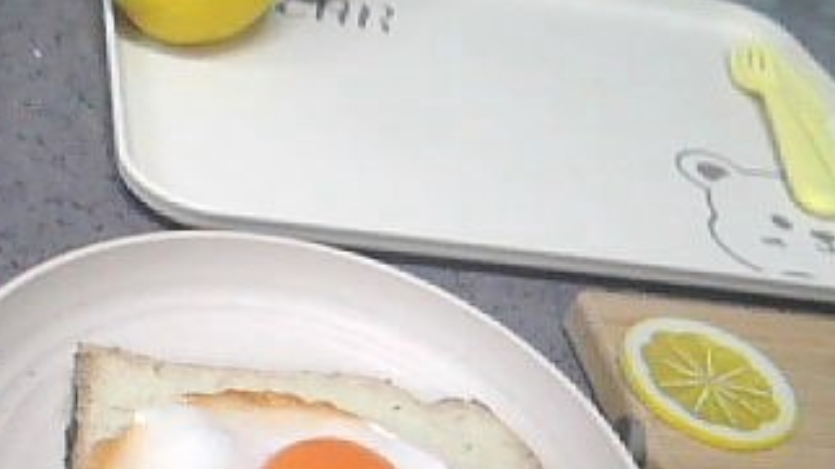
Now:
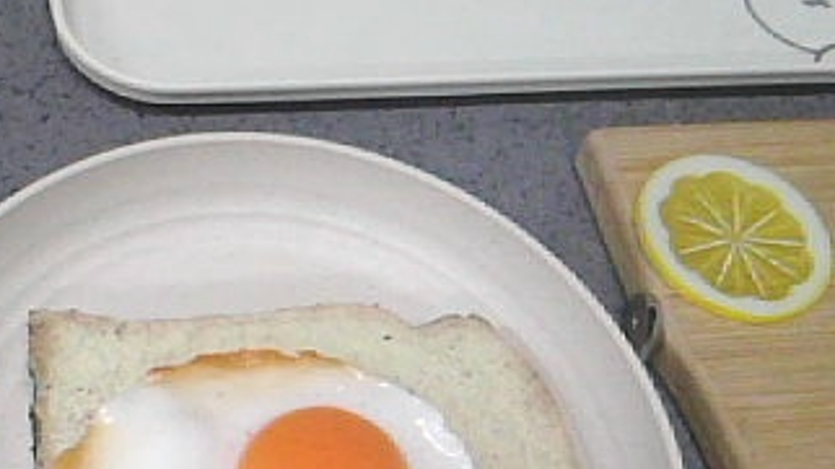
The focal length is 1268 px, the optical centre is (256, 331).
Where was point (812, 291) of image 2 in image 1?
[780, 430]
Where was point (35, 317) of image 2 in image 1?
[82, 348]
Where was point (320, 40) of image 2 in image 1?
[342, 206]
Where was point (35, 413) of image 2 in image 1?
[74, 418]
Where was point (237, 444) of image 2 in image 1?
[258, 458]
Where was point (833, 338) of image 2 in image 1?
out of view
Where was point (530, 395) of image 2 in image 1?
out of view
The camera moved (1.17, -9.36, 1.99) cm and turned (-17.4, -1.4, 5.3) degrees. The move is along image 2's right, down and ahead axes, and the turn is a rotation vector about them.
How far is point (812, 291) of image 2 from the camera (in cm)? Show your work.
Match in image 1: (780, 430)
Lens distortion: small
Without the rotation = (780, 430) rotated by (17.4, 1.4, -5.3) degrees = (822, -14)
Disparity in y = -14 - 291 = -305 px
Pixels from centre = -14 - 331 = -345 px
Depth = (focal length × move down - pixels from centre × move ahead) / disparity = (1268 × (-9.36) - (-345) × 1.99) / (-305) = (-11868.48 - (-686.55)) / (-305) = -11181.93 / (-305) = 36.7 cm
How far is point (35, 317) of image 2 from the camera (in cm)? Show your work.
Match in image 1: (82, 348)
Lens distortion: small
Without the rotation = (82, 348) rotated by (17.4, 1.4, -5.3) degrees = (91, -31)
Disparity in y = -31 - 317 = -348 px
Pixels from centre = -31 - 331 = -362 px
Depth = (focal length × move down - pixels from centre × move ahead) / disparity = (1268 × (-9.36) - (-362) × 1.99) / (-348) = (-11868.48 - (-720.38)) / (-348) = -11148.1 / (-348) = 32.0 cm
